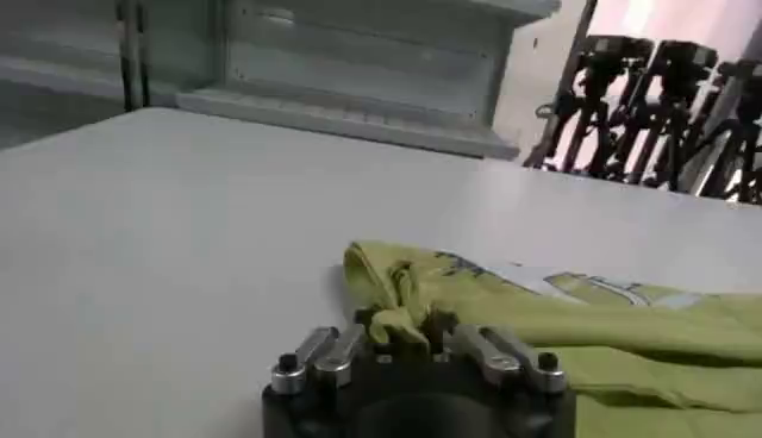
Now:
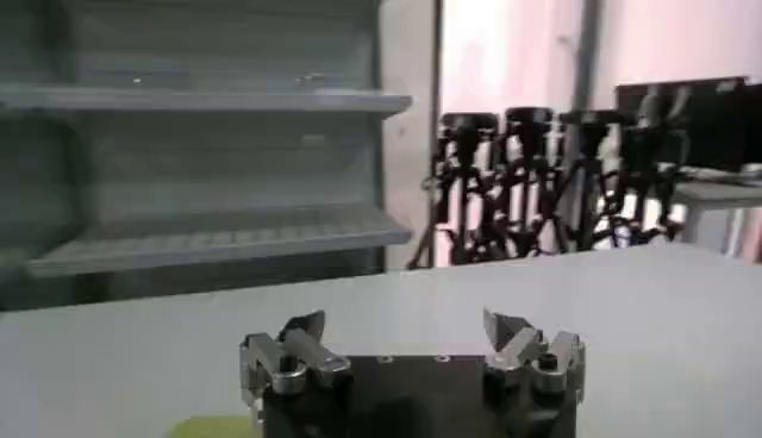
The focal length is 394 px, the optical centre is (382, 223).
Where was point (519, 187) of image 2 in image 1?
[647, 135]
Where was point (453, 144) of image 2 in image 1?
[585, 71]
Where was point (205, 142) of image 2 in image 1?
[334, 19]
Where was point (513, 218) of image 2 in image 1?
[628, 168]
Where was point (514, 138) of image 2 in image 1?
[659, 79]
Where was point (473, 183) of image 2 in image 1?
[595, 118]
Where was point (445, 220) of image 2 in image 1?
[552, 154]
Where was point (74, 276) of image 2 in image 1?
hidden
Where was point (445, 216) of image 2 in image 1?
[554, 148]
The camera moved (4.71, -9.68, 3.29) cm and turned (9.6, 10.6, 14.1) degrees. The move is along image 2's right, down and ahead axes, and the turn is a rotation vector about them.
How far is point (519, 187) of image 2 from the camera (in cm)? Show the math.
Match in image 1: (647, 135)
Lens distortion: small
With the camera's turn undone = (647, 135) rotated by (-9.6, -10.6, -14.1) degrees = (529, 161)
Disparity in y = 161 - 187 = -26 px
Pixels from centre = 161 - 223 = -62 px
Depth = (focal length * move down - pixels from centre * move ahead) / disparity = (394 * (-9.68) - (-62) * 3.29) / (-26) = (-3813.92 - (-203.98)) / (-26) = -3609.94 / (-26) = 138.8 cm
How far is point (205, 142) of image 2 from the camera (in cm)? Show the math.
Match in image 1: (334, 19)
Lens distortion: small
With the camera's turn undone = (334, 19) rotated by (-9.6, -10.6, -14.1) degrees = (223, 114)
Disparity in y = 114 - 142 = -28 px
Pixels from centre = 114 - 223 = -109 px
Depth = (focal length * move down - pixels from centre * move ahead) / disparity = (394 * (-9.68) - (-109) * 3.29) / (-28) = (-3813.92 - (-358.61)) / (-28) = -3455.31 / (-28) = 123.4 cm
